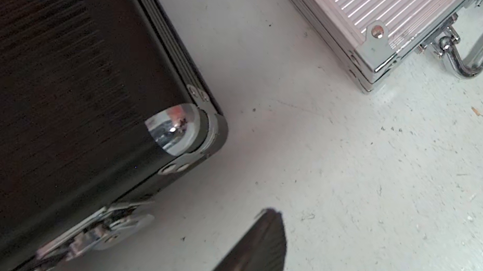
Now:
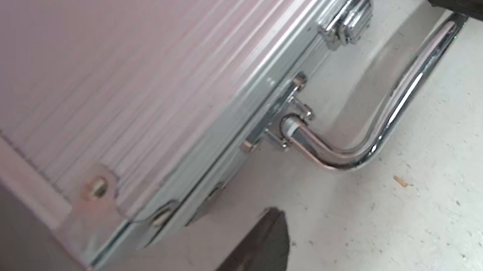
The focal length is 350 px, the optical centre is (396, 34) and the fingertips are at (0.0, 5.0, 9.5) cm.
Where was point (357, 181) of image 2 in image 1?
[447, 102]
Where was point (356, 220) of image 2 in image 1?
[443, 127]
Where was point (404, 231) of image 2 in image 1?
[473, 144]
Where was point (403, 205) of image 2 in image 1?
[475, 127]
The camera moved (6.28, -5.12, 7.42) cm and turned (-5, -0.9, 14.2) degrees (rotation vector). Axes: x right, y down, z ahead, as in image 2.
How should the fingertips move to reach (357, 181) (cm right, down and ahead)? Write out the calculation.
Same point in image 1: (447, 102)
Lens distortion: small
Without the rotation = (447, 102) rotated by (5, 0.9, -14.2) degrees = (463, 56)
Shift in y = 56 - 181 = -125 px
Pixels from centre = 56 - 34 = 22 px
Depth = (focal length × move down - pixels from centre × move ahead) / shift = (350 × (-5.12) - 22 × 7.42) / (-125) = (-1792 - 163.24) / (-125) = -1955.24 / (-125) = 15.6 cm
Right of the camera ≈ -1.7 cm
Down from the camera ≈ 6.1 cm
Offset = (right, down, depth) - fingertips = (-1.7, 6.1, 15.6) - (0.0, 5.0, 9.5) = (-1.7, 1.1, 6.1) cm
If I closed now, would that point be between the fingertips? no
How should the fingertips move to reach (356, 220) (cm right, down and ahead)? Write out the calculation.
Same point in image 1: (443, 127)
Lens distortion: small
Without the rotation = (443, 127) rotated by (5, 0.9, -14.2) degrees = (465, 81)
Shift in y = 81 - 220 = -139 px
Pixels from centre = 81 - 34 = 47 px
Depth = (focal length × move down - pixels from centre × move ahead) / shift = (350 × (-5.12) - 47 × 7.42) / (-139) = (-1792 - 348.74) / (-139) = -2140.74 / (-139) = 15.4 cm
Right of the camera ≈ -1.7 cm
Down from the camera ≈ 7.7 cm
Offset = (right, down, depth) - fingertips = (-1.7, 7.7, 15.4) - (0.0, 5.0, 9.5) = (-1.7, 2.7, 5.9) cm
If I closed now, would that point be between the fingertips? no
